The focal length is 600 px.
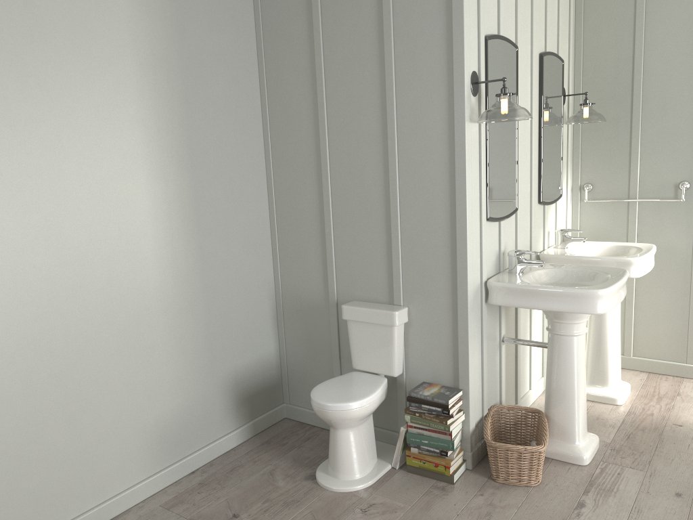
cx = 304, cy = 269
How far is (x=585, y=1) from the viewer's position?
12.4 feet

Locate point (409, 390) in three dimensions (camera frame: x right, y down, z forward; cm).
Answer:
(53, 61, 304)

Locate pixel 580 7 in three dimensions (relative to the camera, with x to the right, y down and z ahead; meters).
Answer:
(1.76, -1.66, 3.80)

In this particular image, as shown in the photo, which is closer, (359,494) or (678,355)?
(359,494)

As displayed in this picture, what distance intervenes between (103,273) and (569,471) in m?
2.33

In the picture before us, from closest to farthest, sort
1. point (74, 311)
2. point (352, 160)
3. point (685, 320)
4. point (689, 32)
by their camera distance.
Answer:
point (74, 311) < point (352, 160) < point (689, 32) < point (685, 320)

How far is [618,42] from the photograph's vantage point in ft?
12.2

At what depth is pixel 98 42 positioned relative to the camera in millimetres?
2494

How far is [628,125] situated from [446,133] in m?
1.81

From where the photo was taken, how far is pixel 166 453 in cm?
292

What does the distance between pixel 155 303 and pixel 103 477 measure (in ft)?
2.63

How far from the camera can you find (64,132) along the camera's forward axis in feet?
7.88

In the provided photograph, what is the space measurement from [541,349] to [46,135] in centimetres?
300

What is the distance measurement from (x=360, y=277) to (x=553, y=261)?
1.19 meters

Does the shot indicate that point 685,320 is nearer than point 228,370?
No

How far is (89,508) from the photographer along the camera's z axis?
2.60m

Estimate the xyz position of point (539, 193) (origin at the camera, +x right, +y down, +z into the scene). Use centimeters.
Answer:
(136, -44, 346)

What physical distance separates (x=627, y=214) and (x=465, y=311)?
183 cm

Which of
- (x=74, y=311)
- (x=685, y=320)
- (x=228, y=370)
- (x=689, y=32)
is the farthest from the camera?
(x=685, y=320)

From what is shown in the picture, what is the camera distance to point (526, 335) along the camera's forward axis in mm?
3454

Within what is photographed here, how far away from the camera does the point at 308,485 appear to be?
9.34ft

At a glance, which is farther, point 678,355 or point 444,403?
point 678,355

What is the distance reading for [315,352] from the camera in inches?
133
